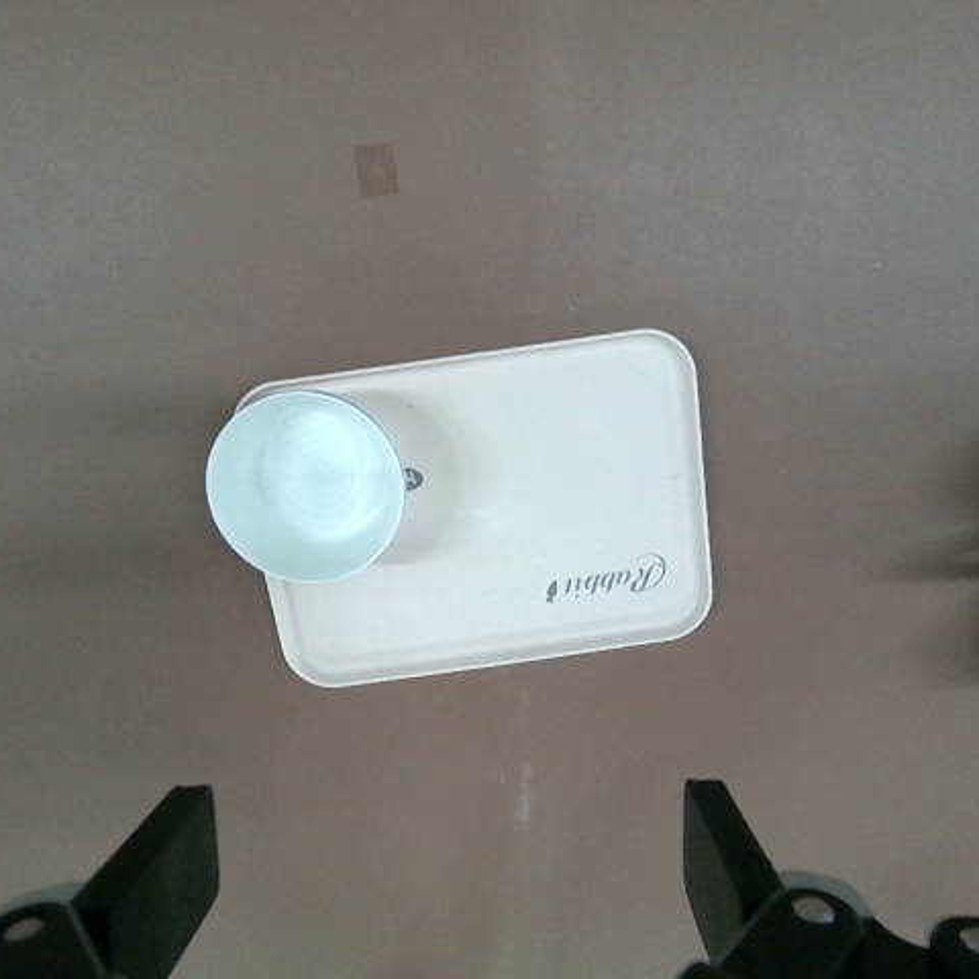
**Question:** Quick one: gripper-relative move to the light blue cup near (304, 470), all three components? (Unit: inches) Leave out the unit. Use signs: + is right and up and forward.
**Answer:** (-4.7, 2.0, 14.1)

